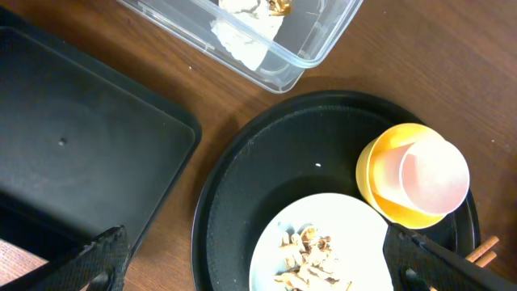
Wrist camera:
lateral offset of the flat black tray at pixel column 81, row 145 from the gripper fingers?
1: right: 0.198 m 2: left: 0.198 m
-> 2
how far ahead along the gripper direction is the flat black tray at pixel column 81, row 145
1: 0.189 m 2: 0.266 m
-> 1
